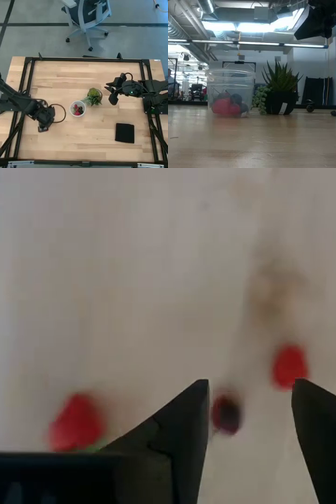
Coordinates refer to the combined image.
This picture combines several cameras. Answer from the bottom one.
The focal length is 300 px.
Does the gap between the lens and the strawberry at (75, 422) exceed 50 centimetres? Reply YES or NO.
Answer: NO.
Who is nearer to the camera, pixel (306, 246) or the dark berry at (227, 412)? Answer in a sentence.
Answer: Out of pixel (306, 246) and the dark berry at (227, 412), closest to the camera is pixel (306, 246).
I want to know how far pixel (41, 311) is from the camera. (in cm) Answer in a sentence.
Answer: By my estimate, pixel (41, 311) is 21.1 centimetres from the camera.
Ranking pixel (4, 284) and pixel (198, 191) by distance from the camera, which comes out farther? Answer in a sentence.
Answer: Between pixel (4, 284) and pixel (198, 191), the object deeper in the scene is pixel (4, 284).
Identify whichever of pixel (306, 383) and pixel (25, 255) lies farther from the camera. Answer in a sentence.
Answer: Of pixel (306, 383) and pixel (25, 255), the one with the larger depth is pixel (25, 255).
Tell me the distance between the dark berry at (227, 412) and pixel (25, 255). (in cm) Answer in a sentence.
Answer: The distance separating the dark berry at (227, 412) and pixel (25, 255) is roughly 16.5 centimetres.
